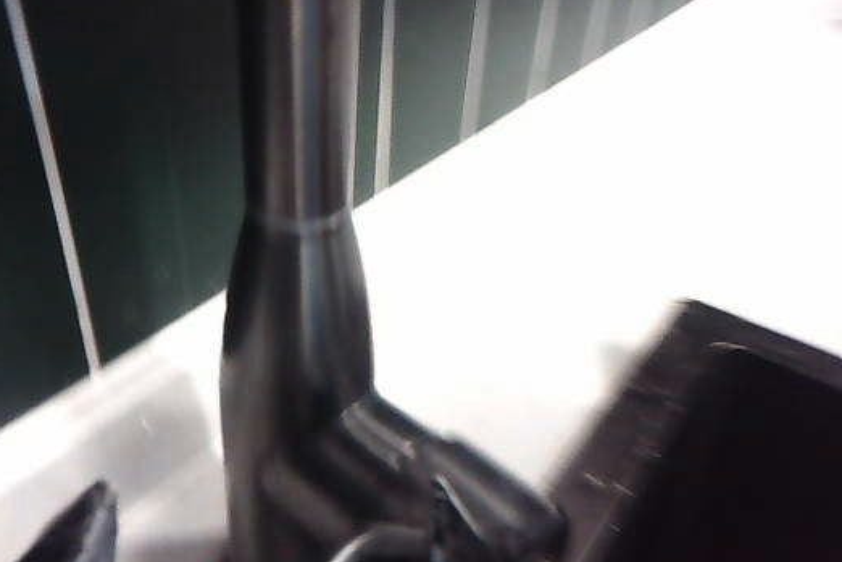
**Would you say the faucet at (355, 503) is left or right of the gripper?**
Right.

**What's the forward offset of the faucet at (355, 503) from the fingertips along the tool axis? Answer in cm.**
~5.5cm.

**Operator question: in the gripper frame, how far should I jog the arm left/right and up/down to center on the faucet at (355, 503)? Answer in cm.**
1.3cm to the right, 6.5cm down.

